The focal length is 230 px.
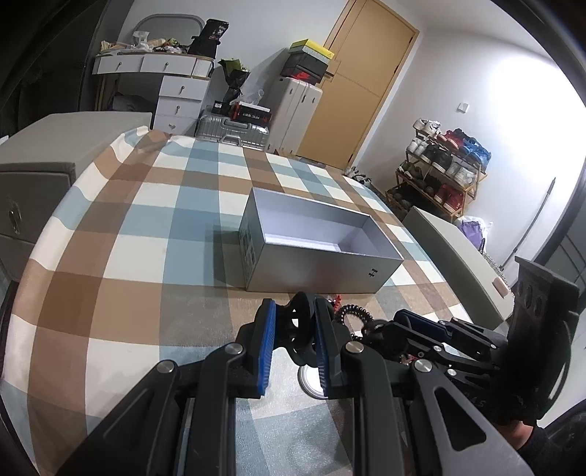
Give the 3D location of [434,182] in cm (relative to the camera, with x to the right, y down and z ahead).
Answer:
(106.3, -51.3, 140.1)

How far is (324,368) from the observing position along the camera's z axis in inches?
2.80

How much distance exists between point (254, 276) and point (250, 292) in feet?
0.071

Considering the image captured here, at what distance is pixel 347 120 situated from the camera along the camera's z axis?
2.092 m

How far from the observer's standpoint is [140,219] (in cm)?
22.5

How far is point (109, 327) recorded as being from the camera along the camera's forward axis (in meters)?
0.128

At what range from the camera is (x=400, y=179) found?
5.902ft

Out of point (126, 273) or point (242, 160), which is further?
point (242, 160)

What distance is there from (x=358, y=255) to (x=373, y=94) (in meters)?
2.530

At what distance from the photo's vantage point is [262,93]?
142.9 centimetres

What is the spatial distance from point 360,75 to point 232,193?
2338 millimetres

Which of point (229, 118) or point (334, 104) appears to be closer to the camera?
point (229, 118)

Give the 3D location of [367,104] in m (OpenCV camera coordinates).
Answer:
(0.812, -1.595, 1.996)

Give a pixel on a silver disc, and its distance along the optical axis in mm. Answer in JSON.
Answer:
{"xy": [310, 381], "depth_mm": 169}

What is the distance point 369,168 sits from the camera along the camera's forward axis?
7.653 feet

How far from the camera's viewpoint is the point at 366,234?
0.324 meters

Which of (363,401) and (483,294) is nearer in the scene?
(363,401)

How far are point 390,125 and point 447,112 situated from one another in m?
0.725
